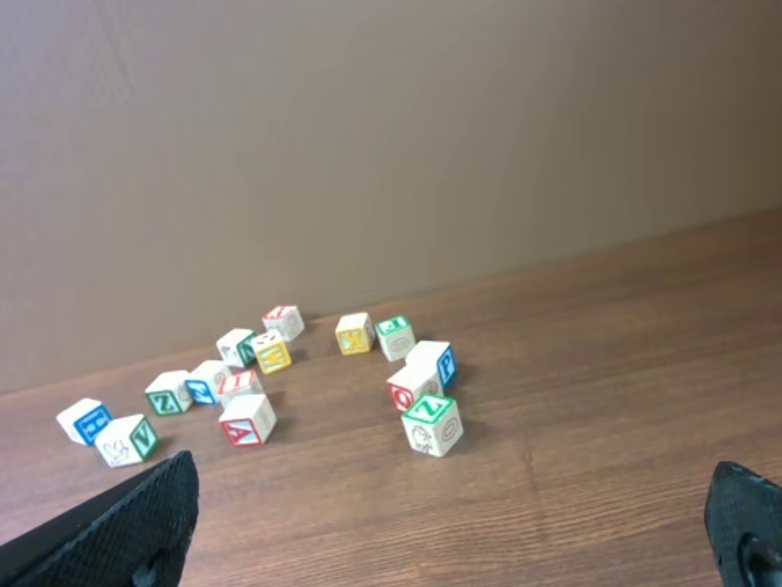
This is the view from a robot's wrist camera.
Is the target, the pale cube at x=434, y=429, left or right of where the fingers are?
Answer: left
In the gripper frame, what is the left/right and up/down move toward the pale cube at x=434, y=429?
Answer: left by 1.4 cm; down by 17.1 cm
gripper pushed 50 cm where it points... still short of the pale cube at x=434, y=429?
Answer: no
